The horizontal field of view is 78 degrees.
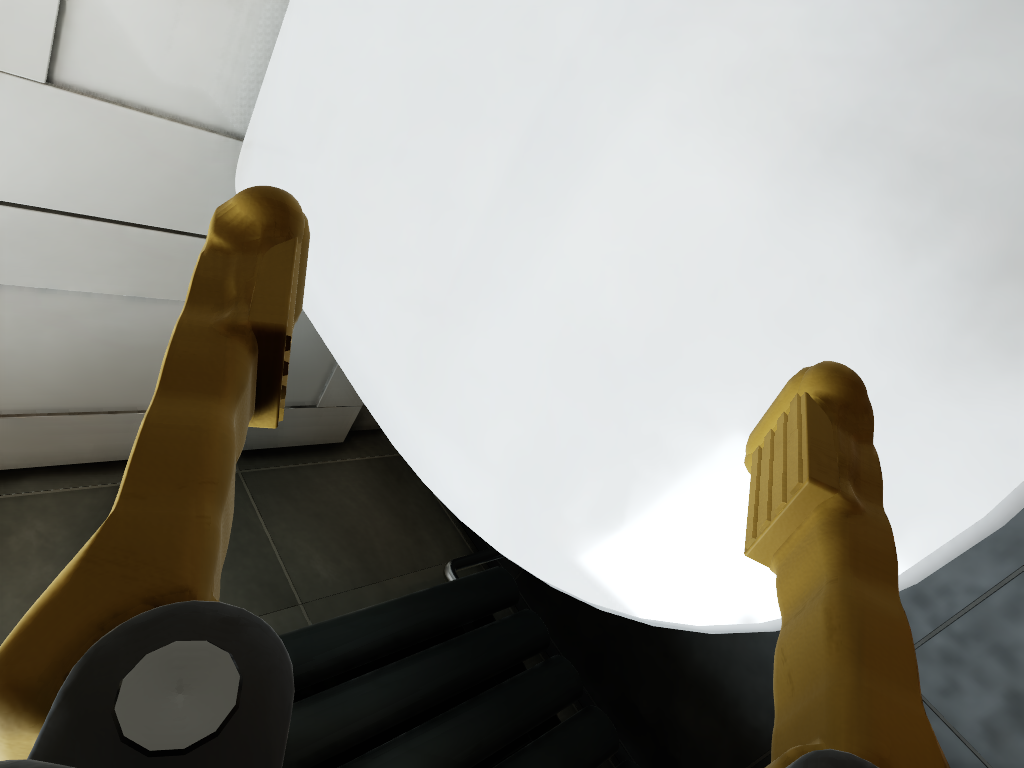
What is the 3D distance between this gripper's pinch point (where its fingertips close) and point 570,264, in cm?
13.7

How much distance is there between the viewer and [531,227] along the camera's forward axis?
27.9 centimetres

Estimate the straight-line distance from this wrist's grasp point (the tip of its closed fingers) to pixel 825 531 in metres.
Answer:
0.064

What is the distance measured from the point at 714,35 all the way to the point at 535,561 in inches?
8.62

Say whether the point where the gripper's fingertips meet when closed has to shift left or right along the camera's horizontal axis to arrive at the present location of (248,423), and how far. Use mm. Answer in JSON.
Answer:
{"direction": "left", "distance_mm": 49}

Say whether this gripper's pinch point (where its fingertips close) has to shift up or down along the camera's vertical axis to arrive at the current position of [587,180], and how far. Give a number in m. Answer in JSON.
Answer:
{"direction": "up", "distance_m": 0.072}

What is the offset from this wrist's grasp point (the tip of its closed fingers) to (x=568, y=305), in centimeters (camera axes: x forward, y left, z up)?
(13.1, -1.6, 2.2)

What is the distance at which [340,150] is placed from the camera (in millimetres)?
379

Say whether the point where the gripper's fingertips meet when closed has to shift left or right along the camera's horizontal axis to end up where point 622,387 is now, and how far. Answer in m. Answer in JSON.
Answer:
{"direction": "right", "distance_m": 0.036}

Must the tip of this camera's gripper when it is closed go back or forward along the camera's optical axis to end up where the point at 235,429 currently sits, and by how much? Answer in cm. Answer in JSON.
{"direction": "back", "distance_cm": 4.8}

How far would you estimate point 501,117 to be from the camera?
11.47 inches

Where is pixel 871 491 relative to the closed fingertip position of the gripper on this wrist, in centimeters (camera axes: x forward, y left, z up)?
(-2.6, -5.4, -2.9)

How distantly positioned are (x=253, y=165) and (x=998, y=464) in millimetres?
460

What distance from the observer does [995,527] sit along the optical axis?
18.0cm

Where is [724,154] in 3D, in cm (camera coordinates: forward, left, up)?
(22.1, -7.4, 8.0)

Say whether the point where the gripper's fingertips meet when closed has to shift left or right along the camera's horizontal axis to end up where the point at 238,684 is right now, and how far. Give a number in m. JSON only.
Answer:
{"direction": "left", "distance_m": 0.031}

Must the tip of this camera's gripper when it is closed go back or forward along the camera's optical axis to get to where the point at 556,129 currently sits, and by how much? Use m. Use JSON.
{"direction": "forward", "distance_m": 0.135}

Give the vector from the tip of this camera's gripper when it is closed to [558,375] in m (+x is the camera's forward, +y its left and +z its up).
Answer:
(0.134, -0.012, -0.007)

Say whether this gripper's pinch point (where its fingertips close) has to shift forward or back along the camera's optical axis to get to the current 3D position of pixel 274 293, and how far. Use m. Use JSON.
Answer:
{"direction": "back", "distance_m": 0.036}

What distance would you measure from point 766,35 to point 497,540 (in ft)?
0.748
